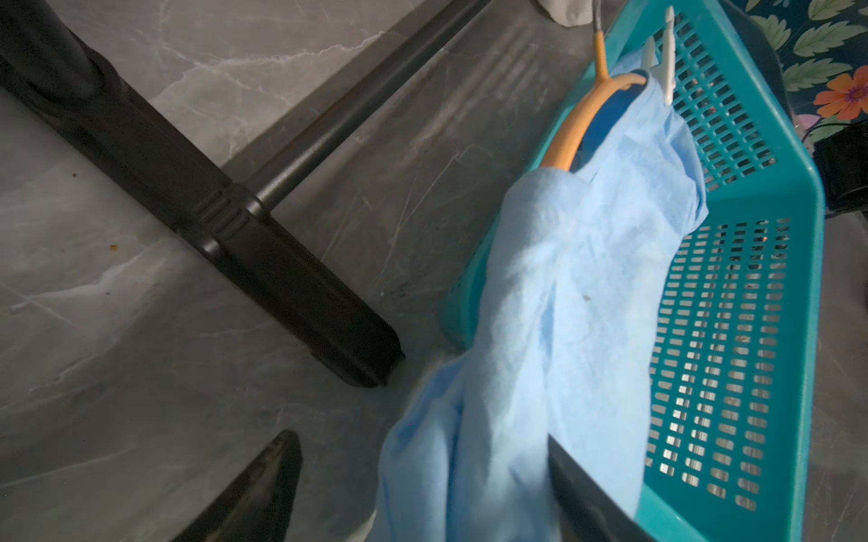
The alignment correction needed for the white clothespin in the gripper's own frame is 190 mm to the right and 129 mm up.
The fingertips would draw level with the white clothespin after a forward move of 237 mm.
